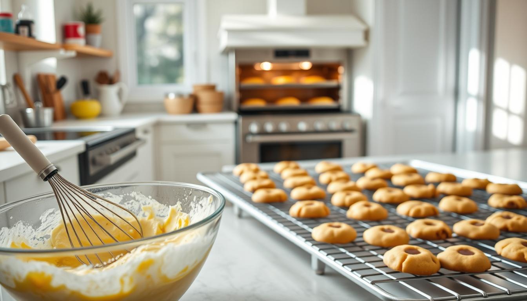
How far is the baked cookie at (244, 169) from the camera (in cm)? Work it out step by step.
Edge pixels: (232, 172), (258, 165)
Physical size ≈ 8.7 cm
Apparent size = √((258 − 232)² + (172 − 165)²) = 27 px
Focal length ≈ 460 px
Depth = focal length × physical size / apparent size = 460 × 8.7 / 27 = 148.2 cm
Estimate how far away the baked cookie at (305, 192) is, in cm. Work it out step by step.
Edge pixels: (289, 194), (325, 192)
Physical size ≈ 9.6 cm
Apparent size = √((325 − 289)² + (194 − 192)²) = 36 px
Depth = focal length × physical size / apparent size = 460 × 9.6 / 36 = 122.7 cm
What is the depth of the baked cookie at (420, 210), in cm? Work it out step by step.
Edge pixels: (396, 207), (439, 212)
Physical size ≈ 10.0 cm
Apparent size = √((439 − 396)² + (212 − 207)²) = 43 px
Depth = focal length × physical size / apparent size = 460 × 10.0 / 43 = 107.0 cm
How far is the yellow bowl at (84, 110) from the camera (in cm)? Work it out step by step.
Edge pixels: (70, 108), (101, 108)
Physical size ≈ 21.0 cm
Apparent size = 101 − 70 = 31 px
Depth = focal length × physical size / apparent size = 460 × 21.0 / 31 = 311.6 cm
